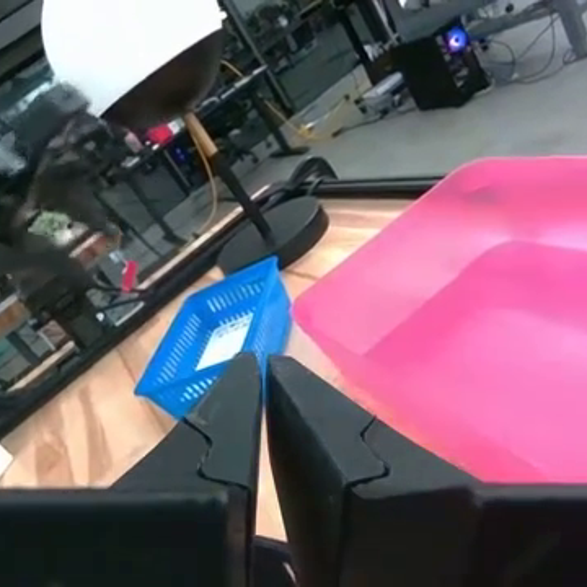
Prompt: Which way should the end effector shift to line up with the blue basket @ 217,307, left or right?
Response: Left

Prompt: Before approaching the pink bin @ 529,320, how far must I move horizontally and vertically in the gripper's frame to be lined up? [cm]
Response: 18.0 centimeters right and 7.7 centimeters down

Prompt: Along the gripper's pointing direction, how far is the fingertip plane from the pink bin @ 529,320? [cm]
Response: 20.5 centimeters

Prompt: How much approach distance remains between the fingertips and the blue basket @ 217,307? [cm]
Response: 40.7 centimeters

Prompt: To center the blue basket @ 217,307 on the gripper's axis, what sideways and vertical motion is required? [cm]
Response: 1.4 centimeters left and 15.1 centimeters down

